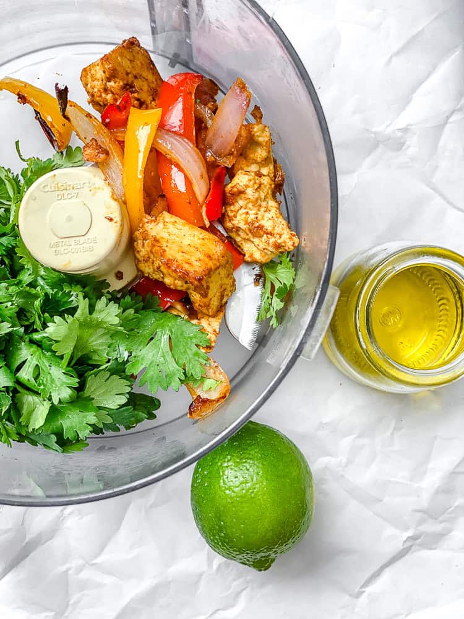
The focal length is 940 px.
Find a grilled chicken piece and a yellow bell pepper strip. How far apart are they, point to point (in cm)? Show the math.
Grilled chicken piece: at (257, 200), depth ≈ 39.7 cm
Yellow bell pepper strip: at (137, 159), depth ≈ 38.7 cm
Difference in the image plane ≈ 5.2 cm
Depth difference = 39.7 − 38.7 = 1.0 cm
Total distance = √(difference in the image plane² + depth difference²) = √(5.2² + 1.0²) = 5.3 cm
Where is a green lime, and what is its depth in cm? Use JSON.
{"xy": [252, 496], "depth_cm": 39.5}
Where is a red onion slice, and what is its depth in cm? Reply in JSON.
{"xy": [228, 119], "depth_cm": 39.4}
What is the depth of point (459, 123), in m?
0.437
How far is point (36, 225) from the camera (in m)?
0.381
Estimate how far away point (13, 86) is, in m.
0.413
